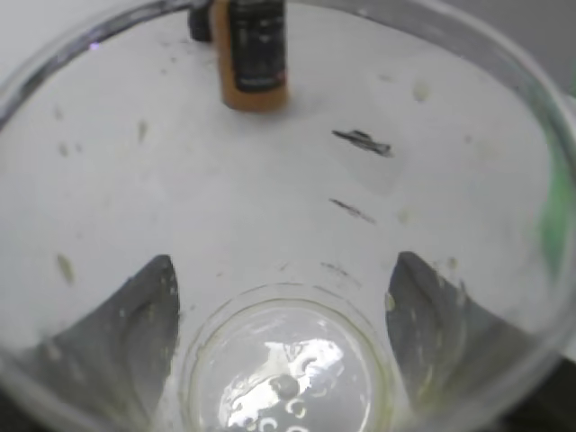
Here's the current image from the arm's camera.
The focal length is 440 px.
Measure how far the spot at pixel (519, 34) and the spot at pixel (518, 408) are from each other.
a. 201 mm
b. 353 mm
b.
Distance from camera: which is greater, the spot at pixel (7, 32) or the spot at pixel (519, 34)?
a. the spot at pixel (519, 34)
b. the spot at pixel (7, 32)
a.
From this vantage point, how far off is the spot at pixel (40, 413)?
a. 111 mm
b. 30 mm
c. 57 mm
c.
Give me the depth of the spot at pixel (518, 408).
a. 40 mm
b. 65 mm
b.
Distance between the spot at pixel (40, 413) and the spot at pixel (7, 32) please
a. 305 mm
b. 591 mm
a.
